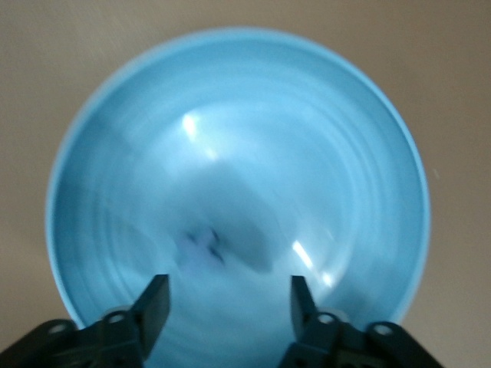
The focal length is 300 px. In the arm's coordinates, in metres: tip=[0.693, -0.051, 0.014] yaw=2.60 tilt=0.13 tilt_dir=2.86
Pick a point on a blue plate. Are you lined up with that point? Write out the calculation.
Blue plate: at (246, 134)
Going straight down, the gripper lands at: (228, 290)
Error right in the picture: about 0.013 m
Error up in the picture: about 0.092 m
Picture right, in the arm's axes = (cos(yaw), sin(yaw)) = (cos(2.60), sin(2.60)) = (-0.857, 0.516)
Picture up, in the arm's axes = (-sin(yaw), cos(yaw)) = (-0.516, -0.857)
Move = error right * picture right + error up * picture up = 0.013 * (-0.857, 0.516) + 0.092 * (-0.516, -0.857) = (-0.059, -0.072) m
New position = tip + move = (0.693, -0.051) + (-0.059, -0.072) = (0.634, -0.123) m
Length of the move = sqrt((-0.059)^2 + (-0.072)^2) = 0.093 m
Lined up (within 0.02 m)? 0.093 >= 0.02, so no
